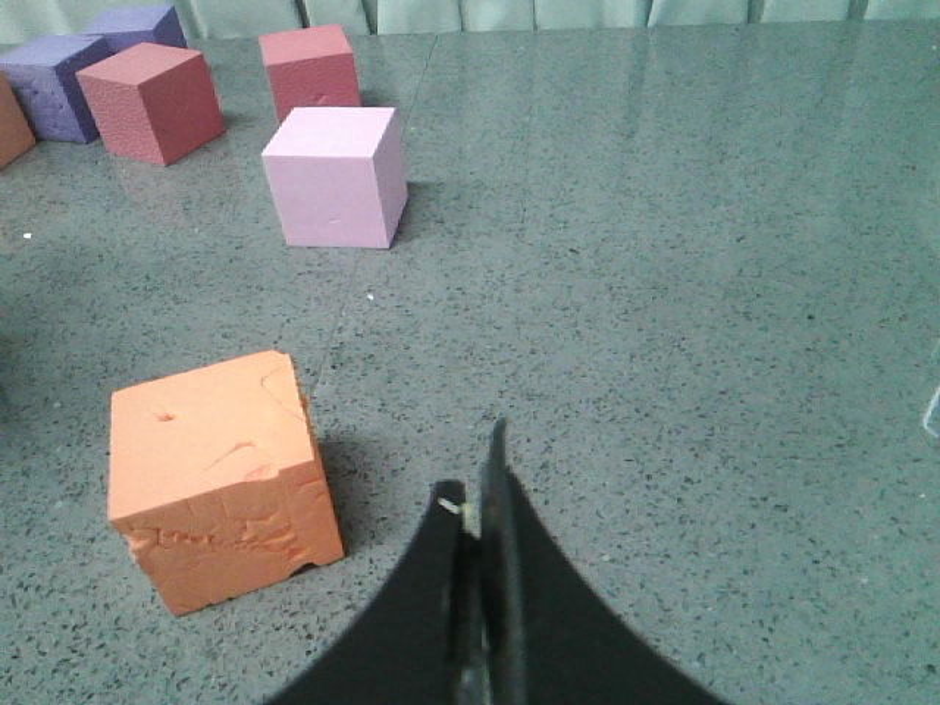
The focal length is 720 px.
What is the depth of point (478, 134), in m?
0.529
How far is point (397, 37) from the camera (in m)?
0.687
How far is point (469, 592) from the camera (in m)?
0.091
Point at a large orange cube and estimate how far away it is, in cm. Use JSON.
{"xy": [222, 476], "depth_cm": 23.2}
